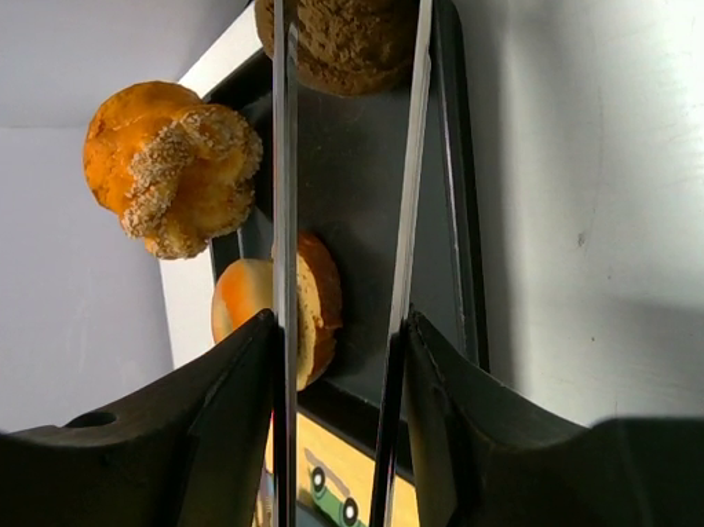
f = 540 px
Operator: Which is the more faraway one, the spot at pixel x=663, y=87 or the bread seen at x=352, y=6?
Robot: bread seen at x=352, y=6
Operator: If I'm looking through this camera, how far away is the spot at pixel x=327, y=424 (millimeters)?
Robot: 333
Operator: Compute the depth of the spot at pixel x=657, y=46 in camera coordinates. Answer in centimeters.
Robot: 15.4
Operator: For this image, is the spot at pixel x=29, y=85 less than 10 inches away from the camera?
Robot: no
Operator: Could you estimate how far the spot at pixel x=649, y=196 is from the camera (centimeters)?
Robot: 16.2
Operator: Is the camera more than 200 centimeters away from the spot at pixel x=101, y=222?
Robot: no
